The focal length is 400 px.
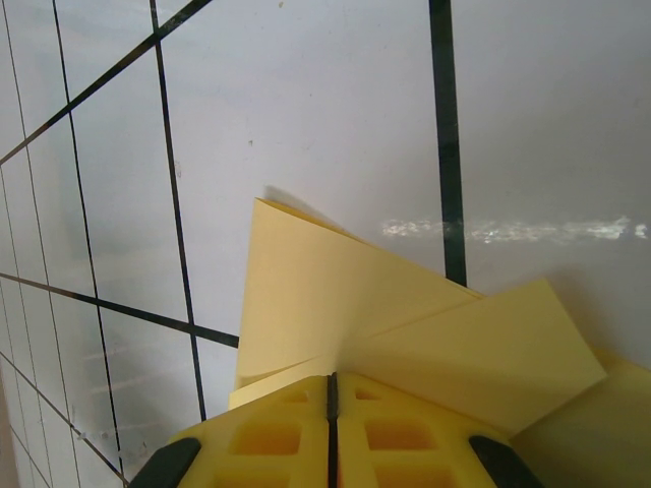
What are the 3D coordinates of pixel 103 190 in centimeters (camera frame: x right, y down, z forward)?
(-10.2, -2.7, 18.3)

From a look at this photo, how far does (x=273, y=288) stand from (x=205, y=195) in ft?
0.132

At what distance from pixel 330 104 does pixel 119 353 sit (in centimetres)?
17.3

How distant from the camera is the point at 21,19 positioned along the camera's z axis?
237mm

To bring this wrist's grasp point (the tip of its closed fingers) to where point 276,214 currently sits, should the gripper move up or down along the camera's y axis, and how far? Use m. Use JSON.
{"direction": "up", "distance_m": 0.043}

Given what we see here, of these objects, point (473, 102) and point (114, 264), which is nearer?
point (473, 102)

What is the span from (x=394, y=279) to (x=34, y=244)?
1.023 feet

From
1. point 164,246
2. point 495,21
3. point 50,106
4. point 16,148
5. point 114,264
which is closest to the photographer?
point 495,21

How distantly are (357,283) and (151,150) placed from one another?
4.01 inches

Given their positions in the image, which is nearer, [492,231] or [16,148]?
[492,231]

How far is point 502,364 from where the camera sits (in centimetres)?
6.7

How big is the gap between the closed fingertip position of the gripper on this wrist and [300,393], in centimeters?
1.6

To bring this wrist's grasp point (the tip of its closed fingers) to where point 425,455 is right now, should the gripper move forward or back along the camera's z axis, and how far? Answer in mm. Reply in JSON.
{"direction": "back", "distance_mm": 35}

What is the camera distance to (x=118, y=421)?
0.212m

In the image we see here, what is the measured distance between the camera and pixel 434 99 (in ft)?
0.230

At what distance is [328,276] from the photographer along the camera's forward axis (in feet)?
0.301

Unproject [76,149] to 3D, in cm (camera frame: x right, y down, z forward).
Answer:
(-12.6, -5.0, 20.1)

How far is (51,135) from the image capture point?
228mm

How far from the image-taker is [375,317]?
0.084 meters

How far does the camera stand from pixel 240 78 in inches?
4.15

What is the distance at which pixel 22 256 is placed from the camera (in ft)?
1.072

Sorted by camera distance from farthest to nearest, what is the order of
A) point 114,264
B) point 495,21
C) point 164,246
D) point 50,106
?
point 50,106 > point 114,264 > point 164,246 > point 495,21

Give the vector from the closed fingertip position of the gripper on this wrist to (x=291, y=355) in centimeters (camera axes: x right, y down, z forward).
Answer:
(-1.1, -0.7, 1.0)

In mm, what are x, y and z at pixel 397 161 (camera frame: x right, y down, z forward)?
(14, -17, 77)

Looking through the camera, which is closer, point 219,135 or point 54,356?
point 219,135

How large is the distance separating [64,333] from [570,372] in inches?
11.74
